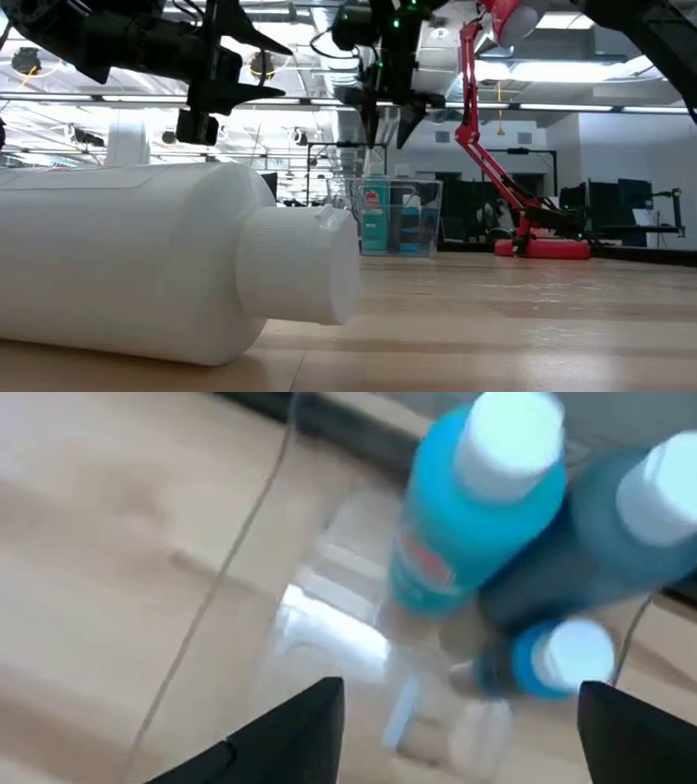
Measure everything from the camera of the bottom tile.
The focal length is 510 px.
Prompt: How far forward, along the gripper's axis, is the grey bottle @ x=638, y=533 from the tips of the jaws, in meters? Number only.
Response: 0.061

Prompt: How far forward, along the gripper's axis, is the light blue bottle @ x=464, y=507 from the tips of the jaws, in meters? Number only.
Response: 0.063

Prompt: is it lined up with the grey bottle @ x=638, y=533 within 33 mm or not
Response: No

